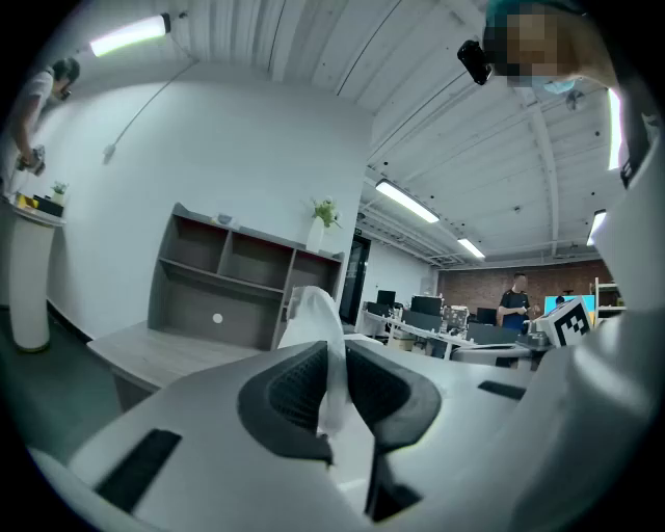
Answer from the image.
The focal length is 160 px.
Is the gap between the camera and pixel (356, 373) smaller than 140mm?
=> Yes.
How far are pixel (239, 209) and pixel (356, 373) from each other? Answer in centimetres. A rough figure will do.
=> 92cm.
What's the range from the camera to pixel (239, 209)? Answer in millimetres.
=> 749mm.
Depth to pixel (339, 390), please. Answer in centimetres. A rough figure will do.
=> 10cm.
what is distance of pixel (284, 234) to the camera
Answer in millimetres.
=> 837mm.
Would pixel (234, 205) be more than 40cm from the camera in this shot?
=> Yes.
